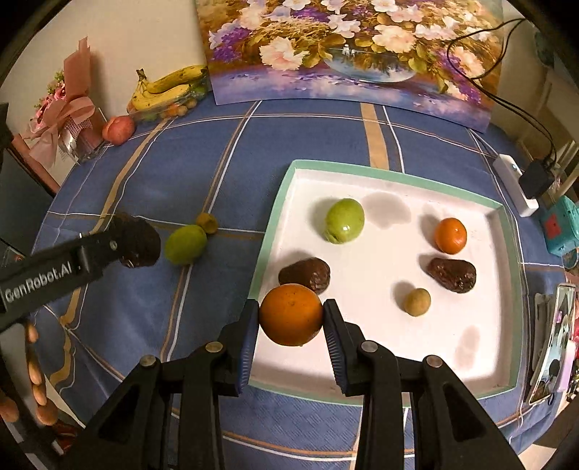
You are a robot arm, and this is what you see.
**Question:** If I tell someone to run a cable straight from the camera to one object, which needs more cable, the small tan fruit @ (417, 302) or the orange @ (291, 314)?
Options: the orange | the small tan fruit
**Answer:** the small tan fruit

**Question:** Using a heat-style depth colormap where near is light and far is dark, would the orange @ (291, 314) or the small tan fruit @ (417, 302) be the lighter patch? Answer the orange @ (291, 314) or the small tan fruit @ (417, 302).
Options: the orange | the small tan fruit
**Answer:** the orange

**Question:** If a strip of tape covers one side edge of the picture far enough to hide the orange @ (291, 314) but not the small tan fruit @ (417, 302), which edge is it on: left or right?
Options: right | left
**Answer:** left

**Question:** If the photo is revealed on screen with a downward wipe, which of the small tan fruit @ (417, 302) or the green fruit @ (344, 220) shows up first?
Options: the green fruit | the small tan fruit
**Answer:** the green fruit

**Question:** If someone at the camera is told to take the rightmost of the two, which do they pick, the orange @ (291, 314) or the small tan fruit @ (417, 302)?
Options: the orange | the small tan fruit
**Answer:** the small tan fruit

